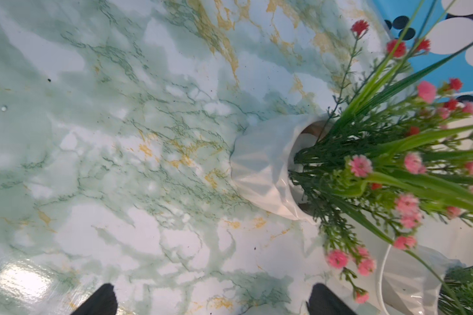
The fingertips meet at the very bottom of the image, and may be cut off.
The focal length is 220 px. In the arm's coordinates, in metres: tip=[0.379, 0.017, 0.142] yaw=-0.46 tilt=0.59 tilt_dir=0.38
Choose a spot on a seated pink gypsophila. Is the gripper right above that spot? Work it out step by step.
Seated pink gypsophila: pixel (360, 164)
Going straight down, the gripper lands at: (154, 222)
Gap right in the image ≈ 0.070 m
Gap up in the image ≈ 0.052 m
Image right, in the arm's axes = (cos(yaw), sin(yaw)) = (cos(-0.46), sin(-0.46)) = (0.896, -0.444)
Image up, in the arm's axes = (-sin(yaw), cos(yaw)) = (0.444, 0.896)
Move = gap right · image right + gap up · image up = 0.070 · (0.896, -0.444) + 0.052 · (0.444, 0.896) = (0.086, 0.016) m
Target = tip + move = (0.379, 0.017) + (0.086, 0.016) = (0.465, 0.033) m
Length of the move = √(0.086² + 0.016²) = 0.087 m
Lined up (within 0.02 m)? 0.087 ≥ 0.02, so no
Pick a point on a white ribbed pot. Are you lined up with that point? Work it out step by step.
White ribbed pot: pixel (269, 144)
Going straight down, the gripper lands at: (154, 222)
Gap right in the image ≈ 0.084 m
Gap up in the image ≈ 0.067 m
Image right, in the arm's axes = (cos(yaw), sin(yaw)) = (cos(-0.46), sin(-0.46)) = (0.896, -0.444)
Image up, in the arm's axes = (-sin(yaw), cos(yaw)) = (0.444, 0.896)
Move = gap right · image right + gap up · image up = 0.084 · (0.896, -0.444) + 0.067 · (0.444, 0.896) = (0.105, 0.023) m
Target = tip + move = (0.379, 0.017) + (0.105, 0.023) = (0.484, 0.040) m
Length of the move = √(0.105² + 0.023²) = 0.107 m
Lined up (within 0.02 m)? 0.107 ≥ 0.02, so no
